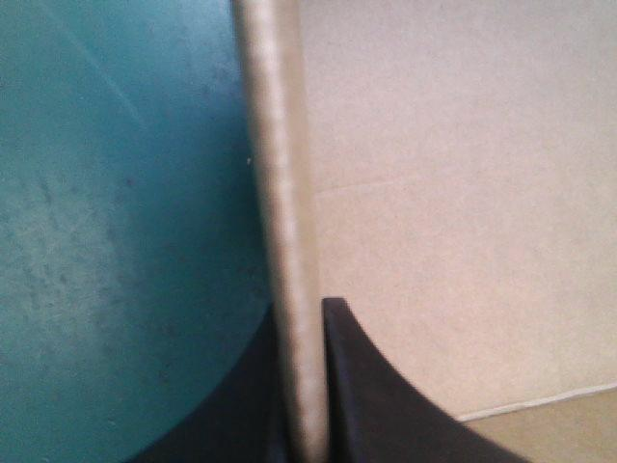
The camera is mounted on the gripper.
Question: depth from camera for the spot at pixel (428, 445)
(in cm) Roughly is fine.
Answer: 6 cm or so.

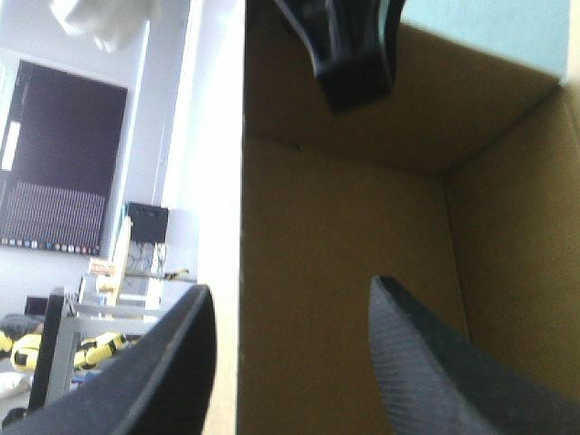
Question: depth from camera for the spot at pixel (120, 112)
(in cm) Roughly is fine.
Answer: 570 cm or so.

